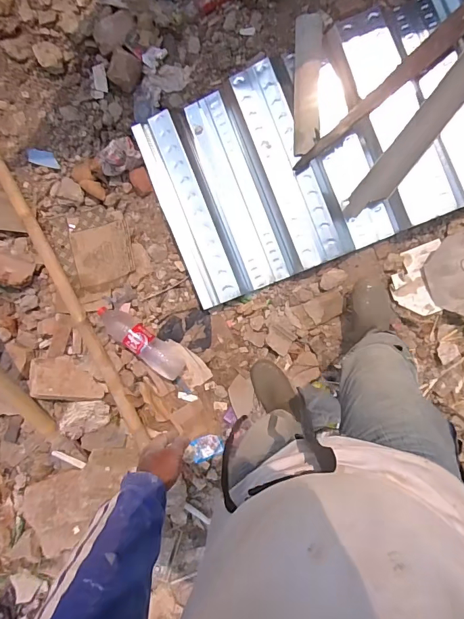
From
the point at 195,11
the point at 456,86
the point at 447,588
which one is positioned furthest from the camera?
the point at 195,11

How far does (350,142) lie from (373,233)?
0.276m

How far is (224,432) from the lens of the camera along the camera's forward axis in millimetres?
1337

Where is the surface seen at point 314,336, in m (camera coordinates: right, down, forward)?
(0.259, 0.086, 1.289)

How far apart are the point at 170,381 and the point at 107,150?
0.757 m

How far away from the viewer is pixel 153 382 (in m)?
1.368

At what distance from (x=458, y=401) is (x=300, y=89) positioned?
40.80 inches

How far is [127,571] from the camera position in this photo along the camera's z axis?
1.302 feet

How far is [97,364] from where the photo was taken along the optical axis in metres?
1.323

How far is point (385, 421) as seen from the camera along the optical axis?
22.31 inches

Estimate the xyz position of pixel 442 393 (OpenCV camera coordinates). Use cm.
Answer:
(64.1, 25.6, 124.6)

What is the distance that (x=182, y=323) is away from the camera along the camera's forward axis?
52.15 inches

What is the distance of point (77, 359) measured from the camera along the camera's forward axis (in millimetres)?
1347

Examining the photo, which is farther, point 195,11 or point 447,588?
point 195,11

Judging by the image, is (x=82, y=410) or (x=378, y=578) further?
(x=82, y=410)

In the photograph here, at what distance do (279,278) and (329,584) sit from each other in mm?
1079

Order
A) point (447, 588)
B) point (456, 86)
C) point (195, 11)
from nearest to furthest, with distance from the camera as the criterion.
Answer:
1. point (447, 588)
2. point (456, 86)
3. point (195, 11)

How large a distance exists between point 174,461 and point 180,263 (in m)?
0.845

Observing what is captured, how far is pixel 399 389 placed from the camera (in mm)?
616

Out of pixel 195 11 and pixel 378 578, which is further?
pixel 195 11

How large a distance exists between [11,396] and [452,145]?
156.6cm

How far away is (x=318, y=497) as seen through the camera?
0.349m

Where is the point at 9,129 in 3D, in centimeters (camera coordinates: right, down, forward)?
(-72.4, -58.5, 133.4)
